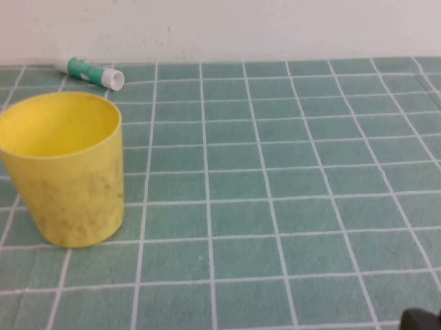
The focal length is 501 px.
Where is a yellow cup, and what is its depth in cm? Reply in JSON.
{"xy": [62, 171], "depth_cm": 29.5}
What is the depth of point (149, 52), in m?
0.595
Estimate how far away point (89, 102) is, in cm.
34.6
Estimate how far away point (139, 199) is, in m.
0.399
